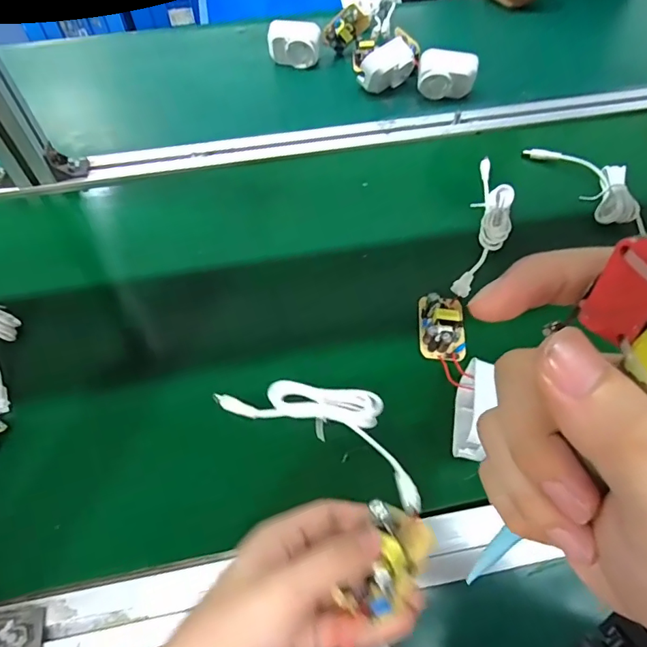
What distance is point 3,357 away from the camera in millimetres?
399

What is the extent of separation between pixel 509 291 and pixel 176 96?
674 millimetres

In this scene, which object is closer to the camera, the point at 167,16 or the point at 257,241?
the point at 257,241

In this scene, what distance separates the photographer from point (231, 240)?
1.777ft

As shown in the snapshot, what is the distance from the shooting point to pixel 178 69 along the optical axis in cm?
70.1

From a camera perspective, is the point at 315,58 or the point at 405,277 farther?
the point at 315,58

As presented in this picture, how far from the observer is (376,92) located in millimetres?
610

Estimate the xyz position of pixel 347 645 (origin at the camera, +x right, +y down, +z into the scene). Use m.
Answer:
(0.012, 0.165, 0.242)

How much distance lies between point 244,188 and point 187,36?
1.234 feet

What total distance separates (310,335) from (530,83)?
61.8 cm

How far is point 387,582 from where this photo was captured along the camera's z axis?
0.248 m

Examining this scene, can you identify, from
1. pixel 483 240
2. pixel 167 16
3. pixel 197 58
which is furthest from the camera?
pixel 167 16

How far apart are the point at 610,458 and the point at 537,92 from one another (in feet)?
2.857

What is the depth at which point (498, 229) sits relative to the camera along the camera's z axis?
454mm

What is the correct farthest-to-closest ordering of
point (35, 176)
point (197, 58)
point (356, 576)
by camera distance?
point (197, 58), point (35, 176), point (356, 576)

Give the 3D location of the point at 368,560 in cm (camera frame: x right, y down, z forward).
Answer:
(2.3, 12.3, 24.5)

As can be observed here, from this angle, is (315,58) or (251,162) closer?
(251,162)

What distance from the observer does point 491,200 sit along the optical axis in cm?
48.6

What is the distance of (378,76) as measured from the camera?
1.924ft

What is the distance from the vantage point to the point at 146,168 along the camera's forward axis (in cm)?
53.4

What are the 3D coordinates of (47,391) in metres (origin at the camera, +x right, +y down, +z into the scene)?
(-0.230, 0.056, 0.394)

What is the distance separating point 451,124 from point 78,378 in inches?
19.64

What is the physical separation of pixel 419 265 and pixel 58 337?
0.365 m
